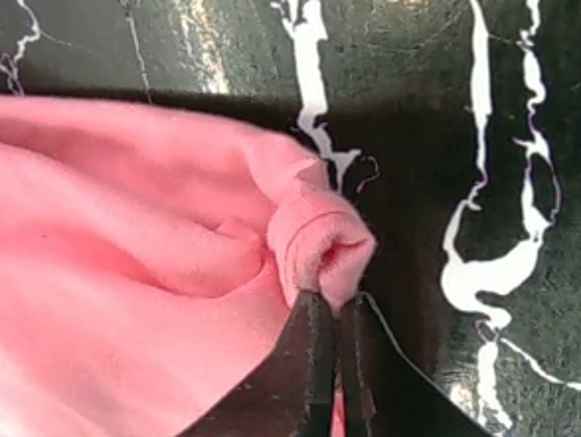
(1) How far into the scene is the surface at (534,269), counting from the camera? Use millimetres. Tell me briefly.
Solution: The distance from the camera to the surface at (534,269) is 157 mm.
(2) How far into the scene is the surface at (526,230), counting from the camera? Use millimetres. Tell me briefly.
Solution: The distance from the camera to the surface at (526,230) is 153 mm.
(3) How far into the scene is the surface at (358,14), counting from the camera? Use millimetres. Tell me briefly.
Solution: The distance from the camera to the surface at (358,14) is 146 mm.
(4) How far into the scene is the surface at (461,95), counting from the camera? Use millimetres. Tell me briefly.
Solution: The distance from the camera to the surface at (461,95) is 144 mm.
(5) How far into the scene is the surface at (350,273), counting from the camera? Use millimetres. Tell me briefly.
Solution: The distance from the camera to the surface at (350,273) is 144 mm.
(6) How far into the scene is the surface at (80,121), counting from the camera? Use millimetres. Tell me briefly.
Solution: The distance from the camera to the surface at (80,121) is 185 mm.
